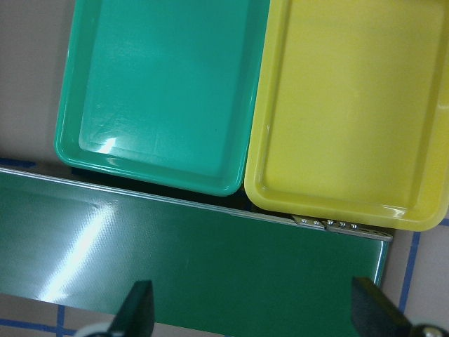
For the arm to point straight at the yellow tray at (x=349, y=143), its up/down shift in the gripper's own frame is 6 cm up.
The TCP must translate sideways to align with the yellow tray at (x=349, y=143), by 15 cm right.
Ignoring sideways offset, the yellow tray at (x=349, y=143) is ahead of the fingertips along the gripper's axis by 29 cm.
